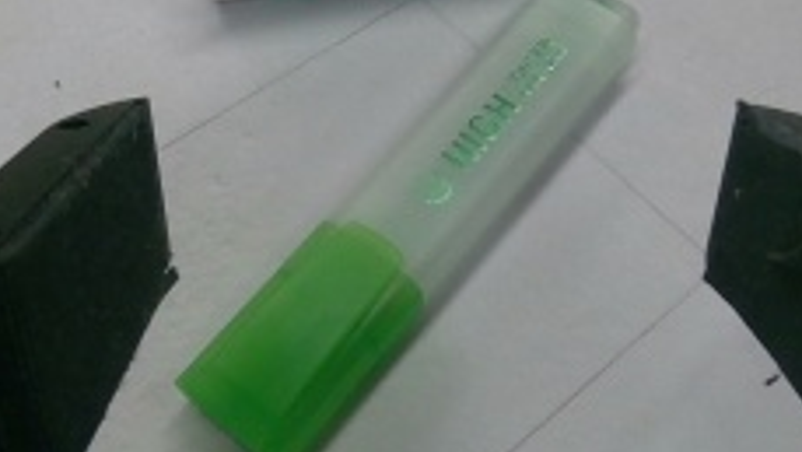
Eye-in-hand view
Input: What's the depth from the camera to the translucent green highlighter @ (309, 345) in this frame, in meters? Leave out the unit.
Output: 0.127
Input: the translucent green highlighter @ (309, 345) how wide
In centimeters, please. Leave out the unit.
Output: 2.4
